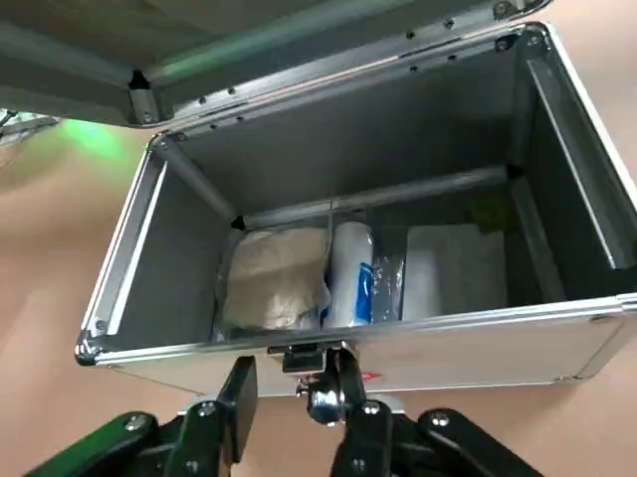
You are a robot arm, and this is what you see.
**Which direction and how far sideways to align the fingertips with the white roll at pixel [352, 243]?
(A) right 32 mm (B) left 32 mm**
A

**Tell me whether the white roll at pixel [352, 243] is above or below the gripper axis in the wrist view, and how far.
(A) up 38 mm (B) down 38 mm**
A

**i need the depth for the white roll at pixel [352, 243]
(A) 276 mm (B) 28 mm (C) 129 mm (D) 60 mm**
A

